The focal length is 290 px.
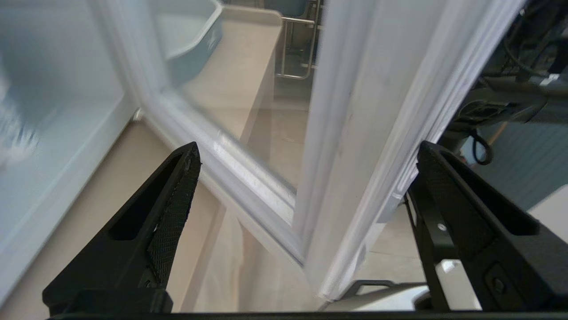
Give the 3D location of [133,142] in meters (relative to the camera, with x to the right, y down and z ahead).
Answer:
(-0.221, -0.028, 0.426)

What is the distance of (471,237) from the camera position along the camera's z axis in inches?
3.61

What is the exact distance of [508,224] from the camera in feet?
0.28

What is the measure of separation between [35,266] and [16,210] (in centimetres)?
6.3

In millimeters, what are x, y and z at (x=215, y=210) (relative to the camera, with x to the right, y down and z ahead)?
(-85, 60, 363)

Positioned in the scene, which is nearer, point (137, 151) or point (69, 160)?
point (69, 160)

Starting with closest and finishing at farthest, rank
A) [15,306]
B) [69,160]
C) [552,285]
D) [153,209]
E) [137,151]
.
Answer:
[552,285] → [153,209] → [15,306] → [69,160] → [137,151]

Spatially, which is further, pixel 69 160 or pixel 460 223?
pixel 69 160

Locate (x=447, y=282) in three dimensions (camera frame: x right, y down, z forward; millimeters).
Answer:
(238, 174, 414)

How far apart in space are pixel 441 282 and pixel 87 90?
57.7 centimetres

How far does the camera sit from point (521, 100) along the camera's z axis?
476 millimetres

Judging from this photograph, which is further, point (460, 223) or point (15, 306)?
point (15, 306)

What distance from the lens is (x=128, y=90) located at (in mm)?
414

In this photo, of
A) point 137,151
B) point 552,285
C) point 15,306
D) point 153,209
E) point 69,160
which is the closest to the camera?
point 552,285

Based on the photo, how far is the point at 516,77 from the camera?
46.6 cm

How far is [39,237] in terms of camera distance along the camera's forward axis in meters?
0.29

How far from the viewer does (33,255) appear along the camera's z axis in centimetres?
28.2

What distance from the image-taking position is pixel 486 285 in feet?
0.28

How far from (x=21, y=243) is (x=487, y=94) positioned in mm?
646

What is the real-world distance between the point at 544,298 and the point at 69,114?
472 millimetres

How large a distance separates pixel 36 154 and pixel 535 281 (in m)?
0.43

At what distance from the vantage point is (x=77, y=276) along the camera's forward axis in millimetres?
69

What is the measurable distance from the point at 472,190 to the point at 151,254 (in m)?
0.10
